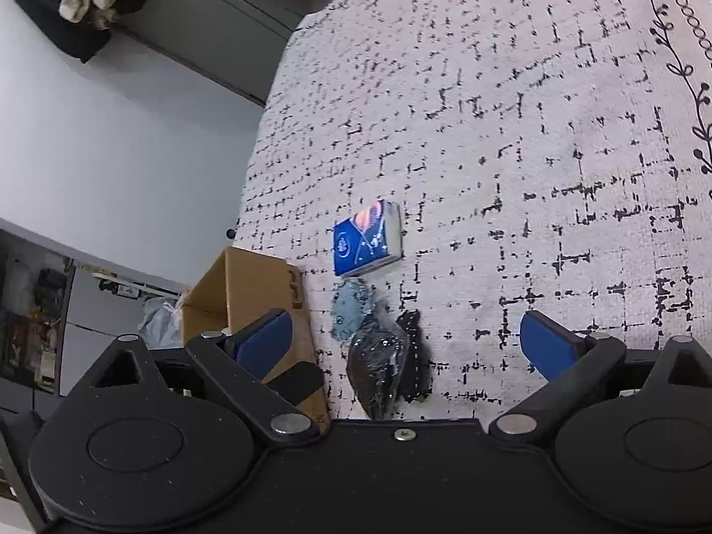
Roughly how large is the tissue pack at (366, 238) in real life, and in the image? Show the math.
True span ≈ 5.5 cm
Endpoints: (365, 208), (368, 271)
Span in pixels = √((368 − 365)² + (271 − 208)²) = 63 px
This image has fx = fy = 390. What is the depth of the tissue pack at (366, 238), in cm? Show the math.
Depth = focal length × true span / span in pixels = 390 × 5.5 / 63 = 34.0 cm
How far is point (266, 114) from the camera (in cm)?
65.1
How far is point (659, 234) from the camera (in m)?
0.180
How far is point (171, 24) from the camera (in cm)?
118.6
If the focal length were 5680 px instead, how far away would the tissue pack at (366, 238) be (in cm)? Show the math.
Depth = focal length × true span / span in pixels = 5680 × 5.5 / 63 = 495.9 cm
